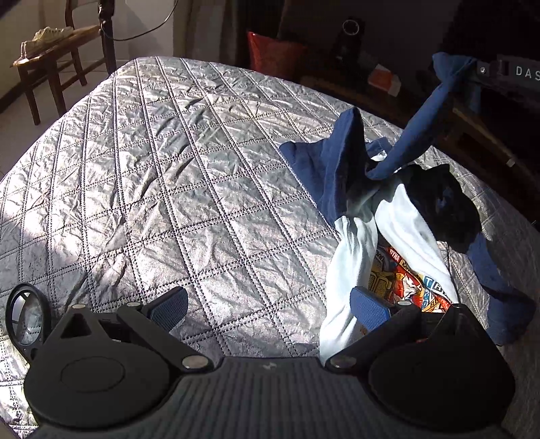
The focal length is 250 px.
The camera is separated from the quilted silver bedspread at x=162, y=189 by 26 cm.
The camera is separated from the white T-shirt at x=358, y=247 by 24 cm.
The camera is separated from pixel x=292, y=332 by 20 cm.
